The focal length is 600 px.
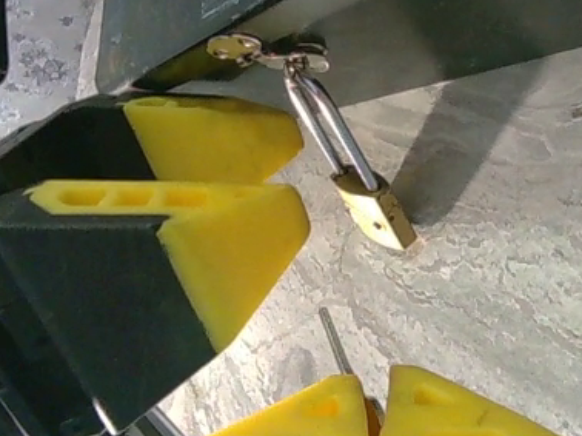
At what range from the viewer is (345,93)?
0.756 feet

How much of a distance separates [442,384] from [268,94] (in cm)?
15.1

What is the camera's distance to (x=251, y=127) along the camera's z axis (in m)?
0.216

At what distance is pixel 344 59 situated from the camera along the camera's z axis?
0.185 meters

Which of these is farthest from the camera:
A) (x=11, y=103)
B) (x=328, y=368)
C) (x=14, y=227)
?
(x=11, y=103)

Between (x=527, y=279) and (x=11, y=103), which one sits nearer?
(x=527, y=279)

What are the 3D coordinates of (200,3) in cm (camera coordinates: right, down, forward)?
(-2.6, -6.3, 17.6)

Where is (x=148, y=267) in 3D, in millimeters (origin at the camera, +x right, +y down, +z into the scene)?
(-30, 10, 134)

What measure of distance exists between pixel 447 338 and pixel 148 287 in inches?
4.27

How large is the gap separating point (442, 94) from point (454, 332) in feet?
0.270

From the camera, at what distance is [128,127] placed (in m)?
0.213

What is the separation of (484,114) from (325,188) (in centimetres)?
9.2

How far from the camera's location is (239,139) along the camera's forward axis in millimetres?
217

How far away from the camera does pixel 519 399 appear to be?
0.175 metres

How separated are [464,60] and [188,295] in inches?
4.31

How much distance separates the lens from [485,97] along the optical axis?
191 millimetres

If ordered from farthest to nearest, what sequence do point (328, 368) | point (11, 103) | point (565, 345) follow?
1. point (11, 103)
2. point (328, 368)
3. point (565, 345)

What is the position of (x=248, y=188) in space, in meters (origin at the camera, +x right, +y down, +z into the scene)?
(-0.010, -0.007, 0.152)

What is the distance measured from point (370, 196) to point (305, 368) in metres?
0.104

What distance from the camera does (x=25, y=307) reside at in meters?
0.144

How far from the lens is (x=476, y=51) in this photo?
0.171 m

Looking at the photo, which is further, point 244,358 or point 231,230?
point 244,358
